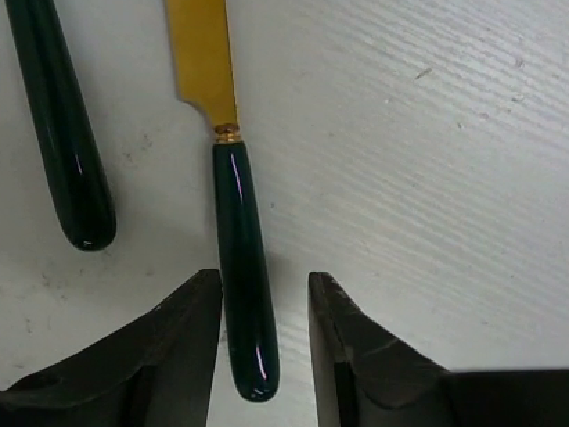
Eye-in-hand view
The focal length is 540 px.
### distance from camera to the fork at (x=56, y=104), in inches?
5.6 inches, roughly.

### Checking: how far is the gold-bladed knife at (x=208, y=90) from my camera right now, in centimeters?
Depth: 15.1 centimeters.

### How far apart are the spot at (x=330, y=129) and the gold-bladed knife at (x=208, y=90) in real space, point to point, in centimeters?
It's about 3.7 centimeters.

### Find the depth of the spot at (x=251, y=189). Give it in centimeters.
The depth is 15.7 centimeters.

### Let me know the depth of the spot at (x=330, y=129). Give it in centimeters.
Approximately 15.9 centimeters.

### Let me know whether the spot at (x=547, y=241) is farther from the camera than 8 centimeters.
Yes.

